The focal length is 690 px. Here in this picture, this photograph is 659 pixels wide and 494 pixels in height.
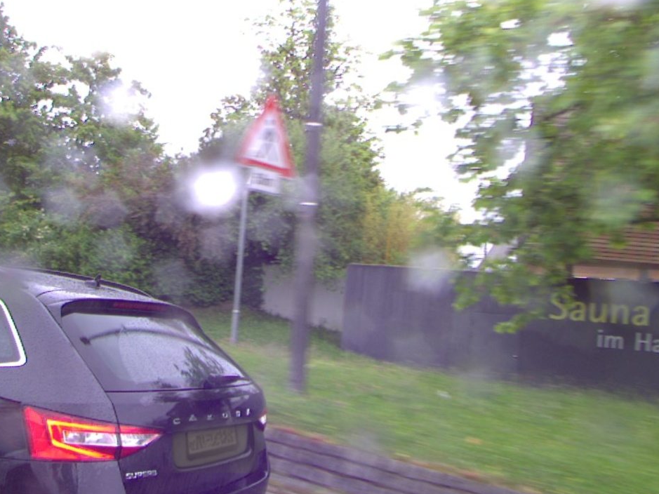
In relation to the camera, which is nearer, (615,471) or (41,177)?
(615,471)

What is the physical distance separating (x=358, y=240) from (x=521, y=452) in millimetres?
18741

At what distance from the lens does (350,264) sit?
2482cm

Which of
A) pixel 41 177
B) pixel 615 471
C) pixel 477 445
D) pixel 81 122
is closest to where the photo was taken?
pixel 615 471

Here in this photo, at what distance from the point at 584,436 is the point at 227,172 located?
61.3ft

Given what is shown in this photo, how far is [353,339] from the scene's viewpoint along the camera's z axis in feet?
69.5

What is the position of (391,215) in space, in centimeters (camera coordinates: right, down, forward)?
(206, -103, 2430)

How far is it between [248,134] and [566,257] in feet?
17.4

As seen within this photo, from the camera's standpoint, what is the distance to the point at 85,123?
85.7ft

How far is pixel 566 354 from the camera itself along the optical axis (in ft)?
65.2

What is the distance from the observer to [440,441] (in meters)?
5.66

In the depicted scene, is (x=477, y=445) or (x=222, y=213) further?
(x=222, y=213)

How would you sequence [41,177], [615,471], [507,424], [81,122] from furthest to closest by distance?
[81,122]
[41,177]
[507,424]
[615,471]

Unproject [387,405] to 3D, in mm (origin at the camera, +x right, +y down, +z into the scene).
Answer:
(532, 1458, 6644)

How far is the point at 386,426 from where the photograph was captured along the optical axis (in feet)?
19.2

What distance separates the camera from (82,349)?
2.70 m

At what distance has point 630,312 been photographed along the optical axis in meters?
19.7

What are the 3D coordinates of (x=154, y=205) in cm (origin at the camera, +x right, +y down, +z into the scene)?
(-533, -122, 2055)

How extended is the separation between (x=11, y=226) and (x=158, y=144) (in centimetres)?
593

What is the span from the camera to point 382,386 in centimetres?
756

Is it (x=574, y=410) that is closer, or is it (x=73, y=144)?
(x=574, y=410)

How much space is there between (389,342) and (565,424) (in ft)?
47.2

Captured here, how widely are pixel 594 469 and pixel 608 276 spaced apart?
59.9 ft
